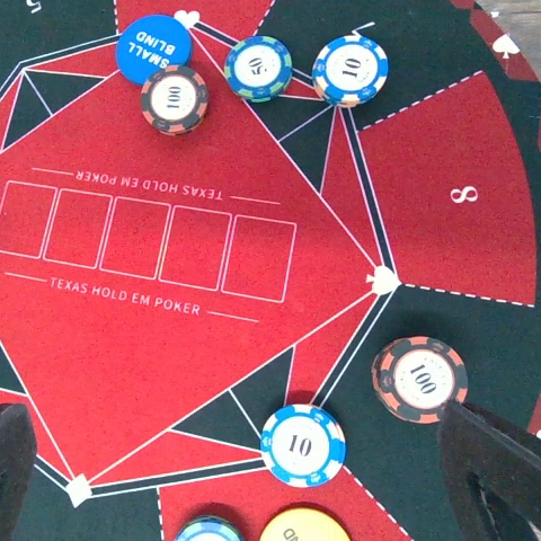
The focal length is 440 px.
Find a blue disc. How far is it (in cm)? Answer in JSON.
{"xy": [156, 42], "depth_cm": 27.6}
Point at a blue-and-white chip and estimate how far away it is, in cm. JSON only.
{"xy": [303, 440], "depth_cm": 22.1}
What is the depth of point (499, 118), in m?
0.243
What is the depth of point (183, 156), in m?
0.265
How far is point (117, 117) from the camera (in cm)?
27.5
